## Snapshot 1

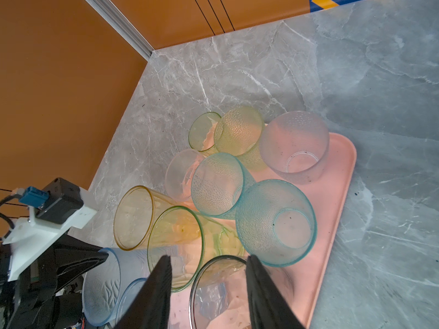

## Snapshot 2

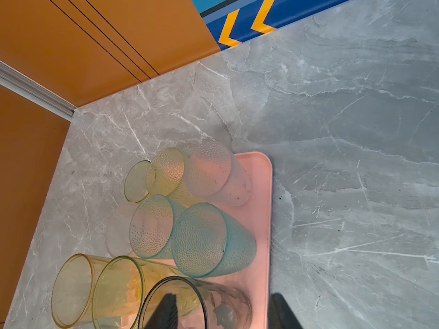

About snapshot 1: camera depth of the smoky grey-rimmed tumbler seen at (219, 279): 19 cm
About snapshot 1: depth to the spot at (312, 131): 21 cm
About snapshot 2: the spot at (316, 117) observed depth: 38 cm
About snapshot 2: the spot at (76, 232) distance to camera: 59 cm
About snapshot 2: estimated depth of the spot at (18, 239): 69 cm
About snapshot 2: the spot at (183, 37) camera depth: 57 cm
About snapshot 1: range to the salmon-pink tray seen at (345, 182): 27 cm
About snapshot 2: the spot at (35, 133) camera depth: 77 cm
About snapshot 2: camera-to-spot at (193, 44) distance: 58 cm
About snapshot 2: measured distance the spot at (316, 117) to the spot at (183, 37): 37 cm
